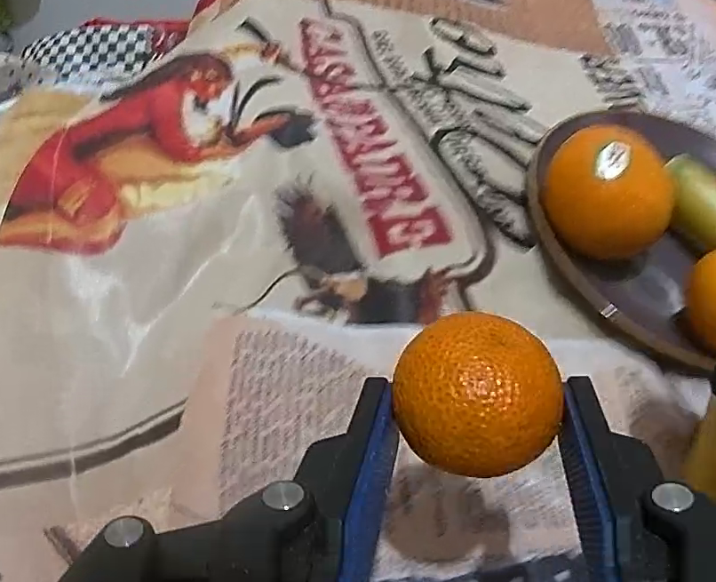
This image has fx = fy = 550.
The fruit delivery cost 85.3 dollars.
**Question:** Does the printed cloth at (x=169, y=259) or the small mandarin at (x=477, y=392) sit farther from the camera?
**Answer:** The printed cloth.

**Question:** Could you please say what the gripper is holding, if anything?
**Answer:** The gripper is holding an orange citrus fruit between its two jaws.

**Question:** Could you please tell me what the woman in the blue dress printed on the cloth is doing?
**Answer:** Her dress is red, not blue.

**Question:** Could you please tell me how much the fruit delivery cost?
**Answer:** The fruit delivery cost 85.3 dollars.

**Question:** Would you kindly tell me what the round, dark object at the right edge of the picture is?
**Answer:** It is a dark plate with fruit on it.

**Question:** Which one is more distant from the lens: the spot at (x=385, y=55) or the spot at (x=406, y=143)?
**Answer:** The spot at (x=385, y=55).

